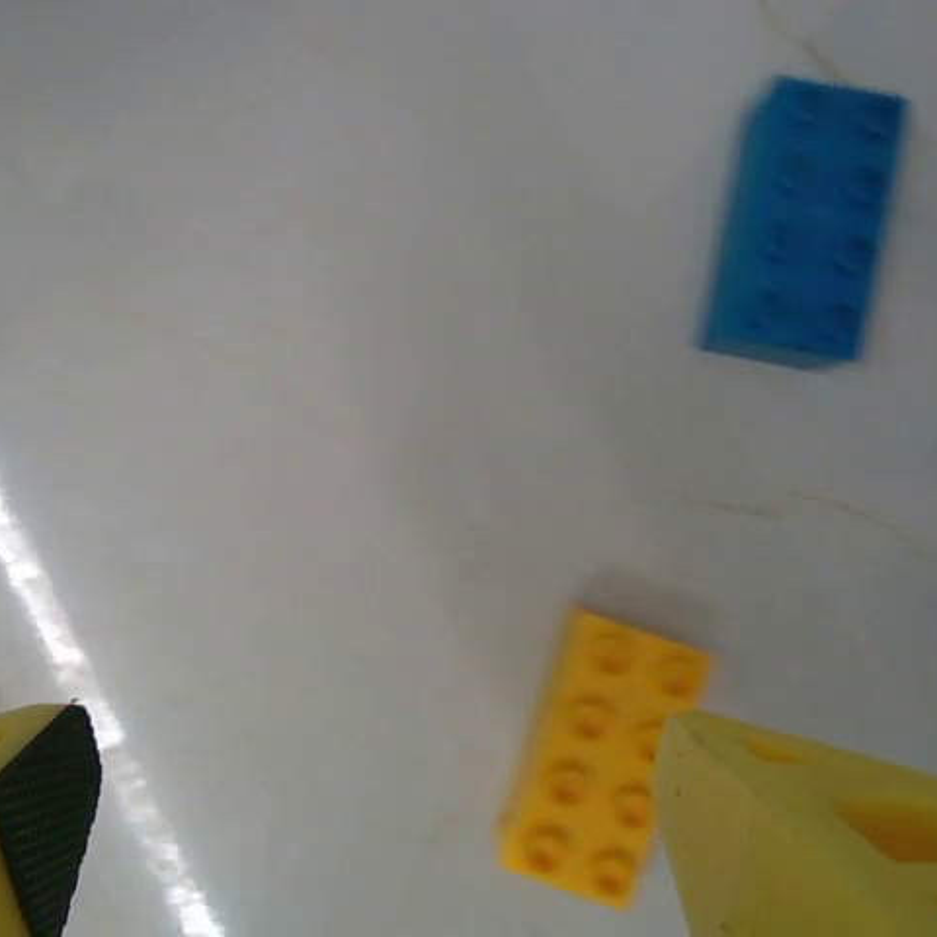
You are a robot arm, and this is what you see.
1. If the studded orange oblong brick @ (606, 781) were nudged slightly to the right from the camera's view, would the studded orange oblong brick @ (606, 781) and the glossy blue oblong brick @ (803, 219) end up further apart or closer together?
closer together
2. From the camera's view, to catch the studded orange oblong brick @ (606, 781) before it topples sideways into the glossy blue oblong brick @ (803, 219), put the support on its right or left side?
right
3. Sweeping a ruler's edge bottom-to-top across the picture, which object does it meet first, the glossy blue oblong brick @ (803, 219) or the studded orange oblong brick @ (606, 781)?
the studded orange oblong brick
